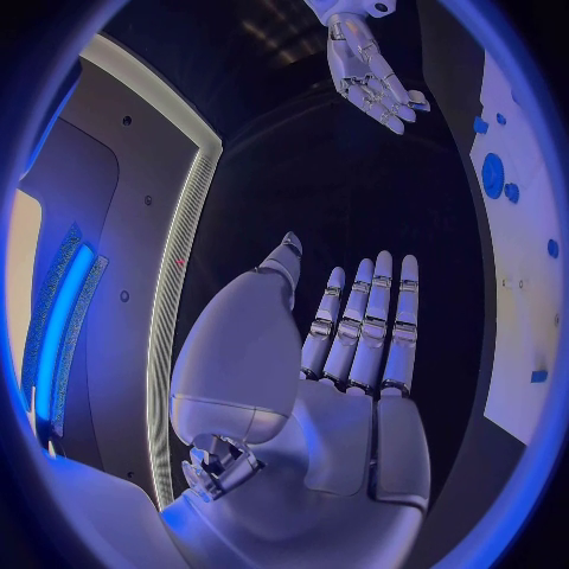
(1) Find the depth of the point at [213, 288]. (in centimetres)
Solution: 89.5
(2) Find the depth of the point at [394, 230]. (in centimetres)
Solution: 42.8
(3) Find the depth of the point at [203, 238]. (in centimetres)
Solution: 116.7
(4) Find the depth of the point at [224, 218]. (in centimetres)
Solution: 103.1
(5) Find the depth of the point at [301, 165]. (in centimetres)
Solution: 71.8
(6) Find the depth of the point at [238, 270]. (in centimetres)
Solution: 79.7
